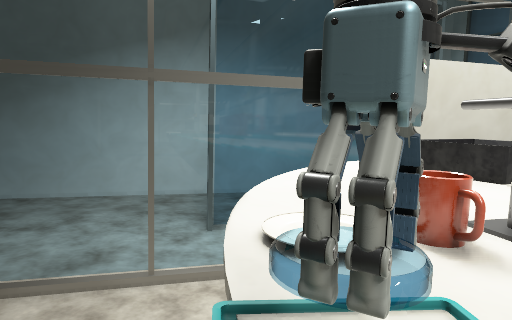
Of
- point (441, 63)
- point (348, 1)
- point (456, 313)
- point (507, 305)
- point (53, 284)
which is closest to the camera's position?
point (348, 1)

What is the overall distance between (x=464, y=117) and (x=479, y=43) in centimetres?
366.7

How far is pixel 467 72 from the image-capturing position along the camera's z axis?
11.073ft

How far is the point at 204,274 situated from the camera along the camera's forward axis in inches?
94.98

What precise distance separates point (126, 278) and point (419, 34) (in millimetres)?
2389

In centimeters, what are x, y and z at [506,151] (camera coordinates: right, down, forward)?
(67.4, -2.3, 101.3)

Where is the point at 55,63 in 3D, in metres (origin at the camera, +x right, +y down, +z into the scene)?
(-1.098, -0.529, 2.062)

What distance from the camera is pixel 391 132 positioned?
200mm

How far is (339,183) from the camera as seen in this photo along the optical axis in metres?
0.20

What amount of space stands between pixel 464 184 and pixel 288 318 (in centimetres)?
31.3

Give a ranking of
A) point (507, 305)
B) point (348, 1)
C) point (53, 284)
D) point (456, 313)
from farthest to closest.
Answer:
point (53, 284), point (507, 305), point (456, 313), point (348, 1)

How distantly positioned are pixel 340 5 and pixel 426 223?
36.0 centimetres

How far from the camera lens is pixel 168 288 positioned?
229.6cm

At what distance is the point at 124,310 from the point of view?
202.3cm

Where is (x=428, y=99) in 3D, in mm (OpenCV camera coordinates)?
(1510, -530, 3296)

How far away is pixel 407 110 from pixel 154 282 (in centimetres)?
237.7

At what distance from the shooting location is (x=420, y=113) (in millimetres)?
257

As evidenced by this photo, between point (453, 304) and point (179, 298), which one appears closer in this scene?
point (453, 304)

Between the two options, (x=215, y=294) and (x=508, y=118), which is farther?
(x=508, y=118)

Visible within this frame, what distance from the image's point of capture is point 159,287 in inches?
90.79

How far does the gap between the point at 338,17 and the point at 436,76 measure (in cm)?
350.0

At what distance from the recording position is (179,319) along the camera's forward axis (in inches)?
76.74

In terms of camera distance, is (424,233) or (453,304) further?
(424,233)
